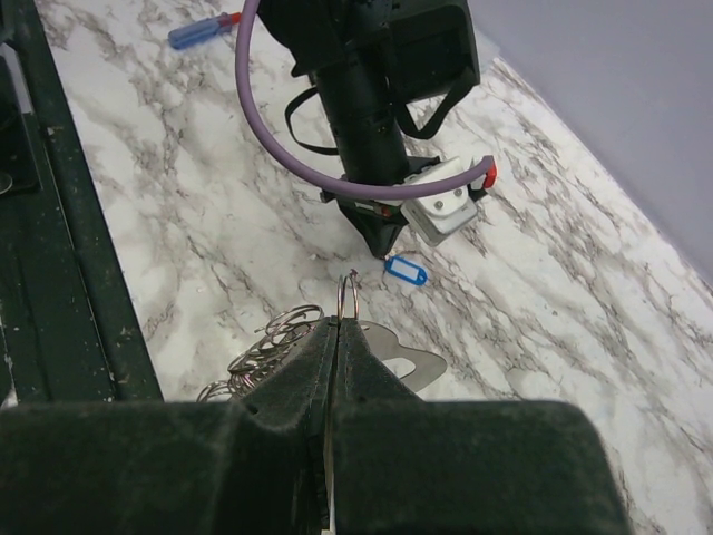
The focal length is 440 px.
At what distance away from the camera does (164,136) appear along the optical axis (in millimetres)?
492

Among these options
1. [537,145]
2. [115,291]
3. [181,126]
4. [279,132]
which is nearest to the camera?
[115,291]

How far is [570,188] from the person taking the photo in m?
0.65

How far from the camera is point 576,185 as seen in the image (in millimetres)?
657

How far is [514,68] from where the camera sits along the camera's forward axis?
802 millimetres

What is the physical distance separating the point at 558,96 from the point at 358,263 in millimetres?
532

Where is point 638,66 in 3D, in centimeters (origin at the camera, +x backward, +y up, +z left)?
(-63.0, 29.8, -40.8)

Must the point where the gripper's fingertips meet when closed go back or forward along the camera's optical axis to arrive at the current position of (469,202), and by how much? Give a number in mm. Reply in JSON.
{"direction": "forward", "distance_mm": 172}

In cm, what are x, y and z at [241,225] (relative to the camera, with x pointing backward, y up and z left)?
(-45.7, 4.7, 12.4)

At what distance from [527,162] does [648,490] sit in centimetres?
44.5

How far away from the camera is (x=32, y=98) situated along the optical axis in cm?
47.7

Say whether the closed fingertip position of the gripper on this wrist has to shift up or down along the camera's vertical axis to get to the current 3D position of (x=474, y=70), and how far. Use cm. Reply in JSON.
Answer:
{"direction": "up", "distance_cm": 16.1}

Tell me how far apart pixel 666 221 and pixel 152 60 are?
0.77 m

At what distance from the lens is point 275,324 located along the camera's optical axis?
40.7 centimetres

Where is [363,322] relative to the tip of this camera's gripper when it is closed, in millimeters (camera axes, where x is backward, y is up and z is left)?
(-286, -32, -10)

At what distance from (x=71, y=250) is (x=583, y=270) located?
22.80 inches

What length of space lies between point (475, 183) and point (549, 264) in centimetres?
28.9

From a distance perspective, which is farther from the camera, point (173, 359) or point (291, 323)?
point (291, 323)

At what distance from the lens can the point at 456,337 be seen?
45.7 cm

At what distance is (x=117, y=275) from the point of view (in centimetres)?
39.9

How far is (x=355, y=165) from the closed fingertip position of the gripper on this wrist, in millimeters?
242

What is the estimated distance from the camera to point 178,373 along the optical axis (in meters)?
0.36

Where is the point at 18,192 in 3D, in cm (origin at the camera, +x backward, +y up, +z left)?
(-40.6, 7.4, 32.2)

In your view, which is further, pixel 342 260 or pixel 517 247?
pixel 517 247

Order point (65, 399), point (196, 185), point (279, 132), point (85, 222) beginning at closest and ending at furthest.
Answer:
point (65, 399), point (85, 222), point (196, 185), point (279, 132)

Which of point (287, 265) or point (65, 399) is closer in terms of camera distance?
point (65, 399)

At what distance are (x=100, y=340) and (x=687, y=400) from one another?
2.025ft
